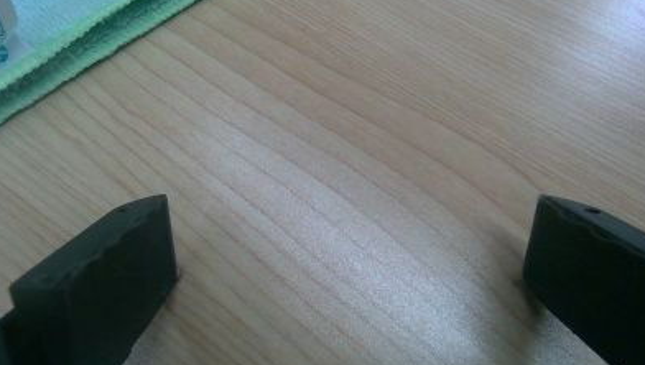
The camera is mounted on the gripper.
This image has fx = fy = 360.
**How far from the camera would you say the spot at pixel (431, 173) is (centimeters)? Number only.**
11.0

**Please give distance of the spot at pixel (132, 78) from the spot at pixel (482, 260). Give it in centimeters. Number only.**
12.9

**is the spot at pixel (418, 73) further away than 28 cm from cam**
no

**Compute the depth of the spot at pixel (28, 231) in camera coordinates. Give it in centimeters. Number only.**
10.0

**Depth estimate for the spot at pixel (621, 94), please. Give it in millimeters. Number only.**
125

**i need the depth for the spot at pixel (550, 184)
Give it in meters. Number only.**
0.109

